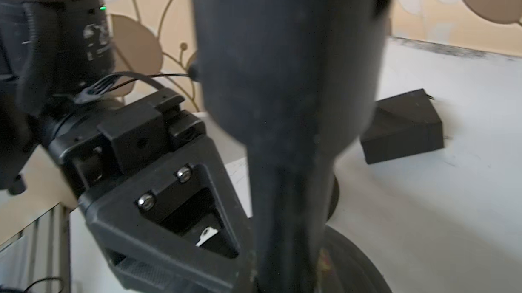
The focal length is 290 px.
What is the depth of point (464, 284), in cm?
26.0
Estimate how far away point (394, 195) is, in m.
0.347
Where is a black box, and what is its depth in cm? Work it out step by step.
Pixel: (405, 132)
Opposite edges: (392, 97), (407, 155)
Apparent size = √((407 − 392)² + (155 − 97)²) = 60 px
Real size ≈ 7.8 cm
Depth = focal length × real size ÷ apparent size = 290 × 7.8 ÷ 60 = 37.7 cm
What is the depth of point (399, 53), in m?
0.558
